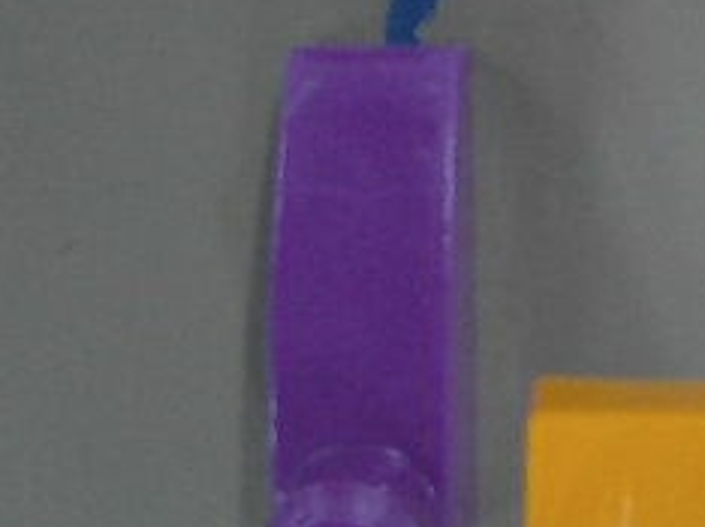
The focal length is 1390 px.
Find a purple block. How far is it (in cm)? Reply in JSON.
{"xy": [369, 320], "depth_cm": 22.9}
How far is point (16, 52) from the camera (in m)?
0.268
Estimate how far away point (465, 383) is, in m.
0.250
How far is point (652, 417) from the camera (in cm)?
15.3
